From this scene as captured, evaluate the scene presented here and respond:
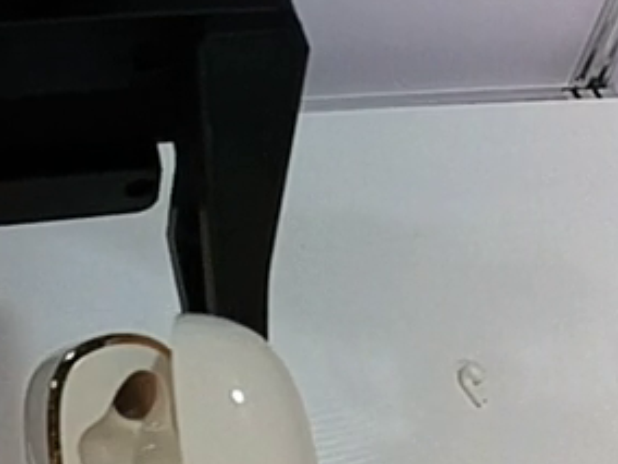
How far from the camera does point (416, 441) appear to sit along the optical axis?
48.6 centimetres

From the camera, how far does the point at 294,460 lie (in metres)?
0.09

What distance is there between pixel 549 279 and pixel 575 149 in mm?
170

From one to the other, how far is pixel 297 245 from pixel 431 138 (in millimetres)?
183

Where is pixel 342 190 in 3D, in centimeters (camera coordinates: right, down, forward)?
(2.8, -3.4, 61.6)

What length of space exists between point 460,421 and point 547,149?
305 mm

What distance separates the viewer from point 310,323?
532mm

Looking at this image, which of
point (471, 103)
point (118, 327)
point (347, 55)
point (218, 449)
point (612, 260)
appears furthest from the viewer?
point (471, 103)

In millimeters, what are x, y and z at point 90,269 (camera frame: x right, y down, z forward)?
(-161, 29, 534)

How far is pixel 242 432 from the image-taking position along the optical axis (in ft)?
0.29

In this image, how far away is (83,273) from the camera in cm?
53.0

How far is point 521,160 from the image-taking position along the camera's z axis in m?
0.67

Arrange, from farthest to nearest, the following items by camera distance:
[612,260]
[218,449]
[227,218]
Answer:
[612,260]
[227,218]
[218,449]

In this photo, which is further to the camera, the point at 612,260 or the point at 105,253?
the point at 612,260

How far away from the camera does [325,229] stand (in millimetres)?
589

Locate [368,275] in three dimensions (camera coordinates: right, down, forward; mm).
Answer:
(46, 33, 567)

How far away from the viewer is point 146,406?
9.5 cm

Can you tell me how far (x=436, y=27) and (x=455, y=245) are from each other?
0.800ft

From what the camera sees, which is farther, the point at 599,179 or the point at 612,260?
the point at 599,179

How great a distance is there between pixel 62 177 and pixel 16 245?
0.41m

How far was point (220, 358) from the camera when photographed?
93mm

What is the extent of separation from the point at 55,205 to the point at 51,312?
0.37 meters

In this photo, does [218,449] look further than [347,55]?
No
